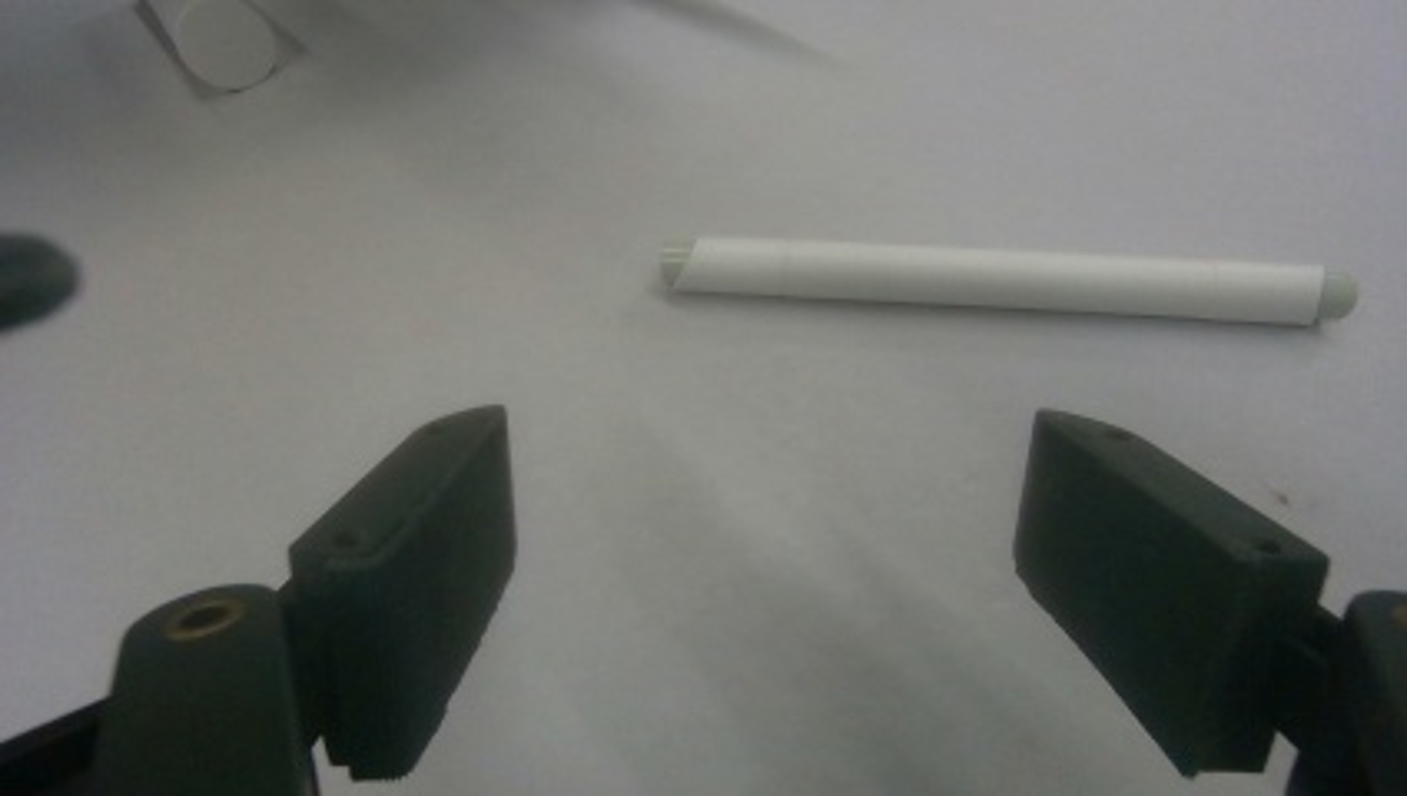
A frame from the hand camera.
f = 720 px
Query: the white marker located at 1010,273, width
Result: About 1.2 cm across.
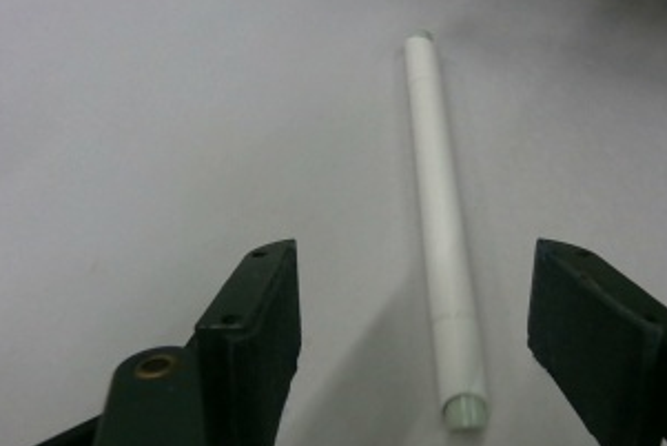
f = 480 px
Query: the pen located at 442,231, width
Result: About 1.3 cm across.
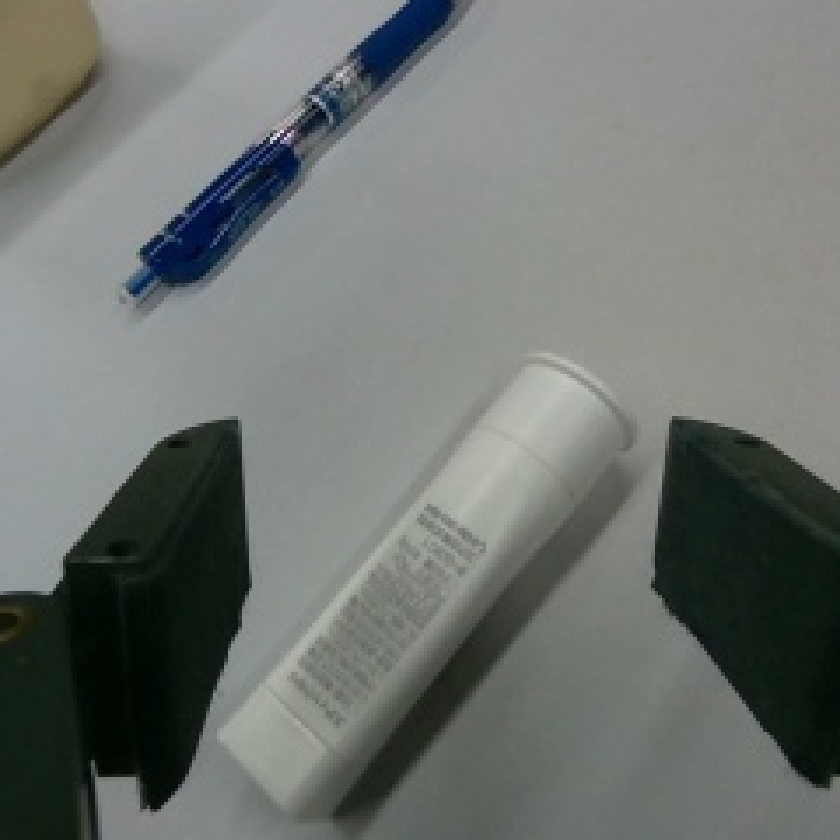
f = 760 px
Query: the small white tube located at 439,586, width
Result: About 2.2 cm across.
